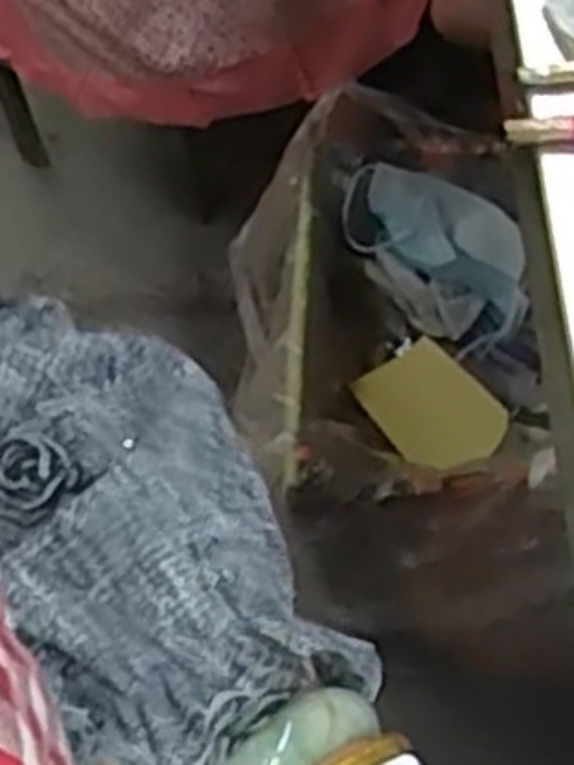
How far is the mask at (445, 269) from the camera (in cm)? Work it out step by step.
Edges: (358, 168), (510, 337)
Physical span ~ 17.5 cm
Span in the image = sqrt((510 - 358)**2 + (337 - 168)**2) = 227 px
Focal length ~ 1230 px
Distance = focal length * physical span / span in the image = 1230 * 17.5 / 227 = 94.8 cm
